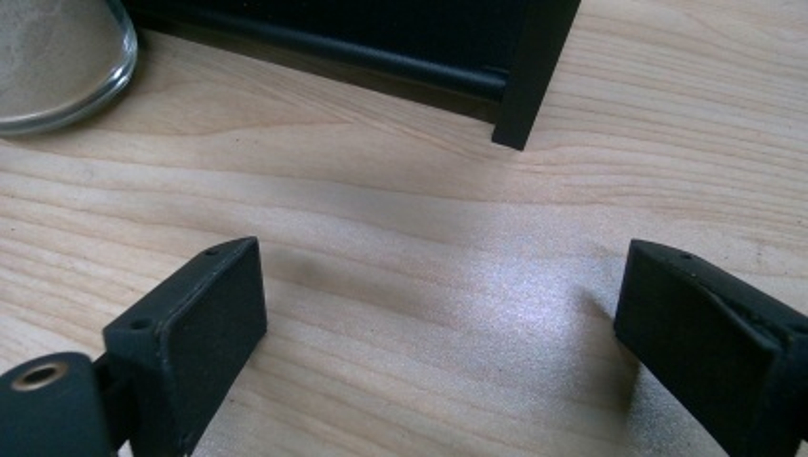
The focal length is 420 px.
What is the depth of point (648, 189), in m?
0.161
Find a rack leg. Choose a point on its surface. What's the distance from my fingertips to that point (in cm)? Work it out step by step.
Where the fingertips would meet: pixel (435, 260), depth ≈ 11.2 cm
Rack leg: pixel (532, 65), depth ≈ 13.9 cm
Forward = object depth − fingertip depth = 13.9 − 11.2 = 2.7 cm
Right of the fingertips ≈ 3.5 cm
Down from the fingertips ≈ -6.4 cm
Straight-line distance = √(forward² + right² + down²) = √(2.7² + 3.5² + (-6.4)²) = 7.8 cm
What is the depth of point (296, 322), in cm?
13.7
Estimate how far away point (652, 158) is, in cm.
16.8
